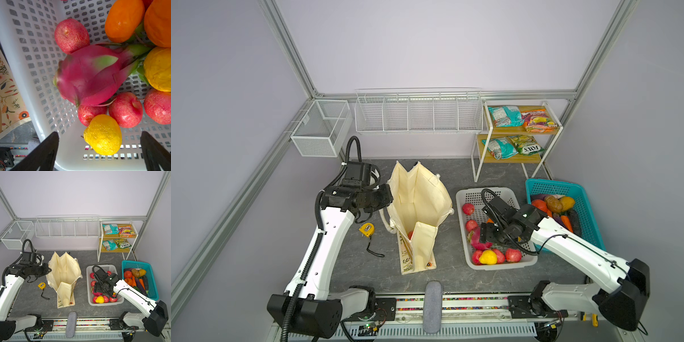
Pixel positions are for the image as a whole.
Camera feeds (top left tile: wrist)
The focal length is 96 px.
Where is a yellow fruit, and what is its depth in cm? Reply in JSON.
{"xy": [103, 134], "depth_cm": 13.4}
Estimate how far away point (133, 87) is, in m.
0.207
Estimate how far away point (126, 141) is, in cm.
16.8
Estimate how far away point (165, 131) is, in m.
0.167
